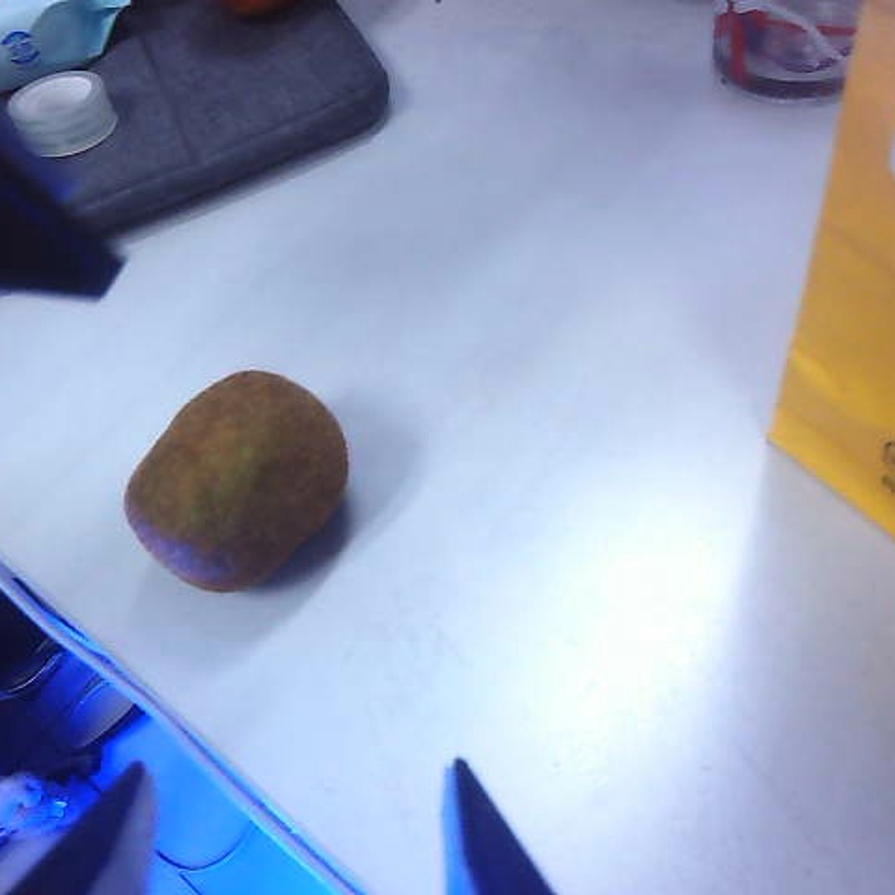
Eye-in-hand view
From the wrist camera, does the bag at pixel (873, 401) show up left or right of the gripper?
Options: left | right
right
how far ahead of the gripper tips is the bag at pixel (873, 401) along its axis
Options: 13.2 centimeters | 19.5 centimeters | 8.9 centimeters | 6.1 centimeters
13.2 centimeters
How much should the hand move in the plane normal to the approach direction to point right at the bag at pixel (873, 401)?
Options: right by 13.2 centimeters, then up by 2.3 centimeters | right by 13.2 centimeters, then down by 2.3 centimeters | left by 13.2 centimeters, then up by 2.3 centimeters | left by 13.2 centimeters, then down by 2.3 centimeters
right by 13.2 centimeters, then down by 2.3 centimeters
